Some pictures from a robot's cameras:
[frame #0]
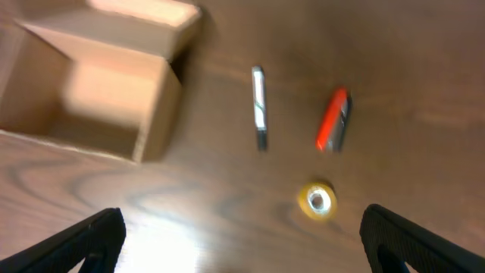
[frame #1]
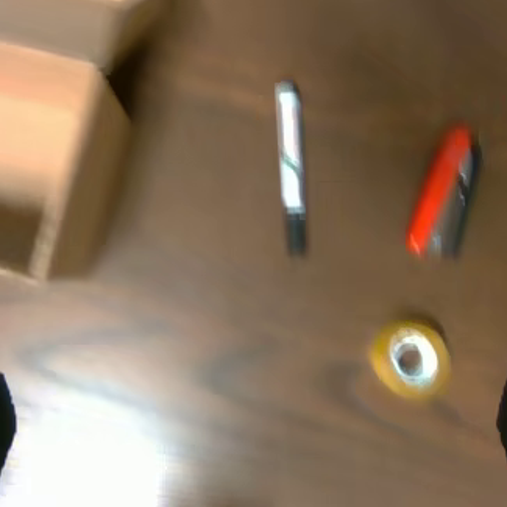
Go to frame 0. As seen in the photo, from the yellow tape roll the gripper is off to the left.
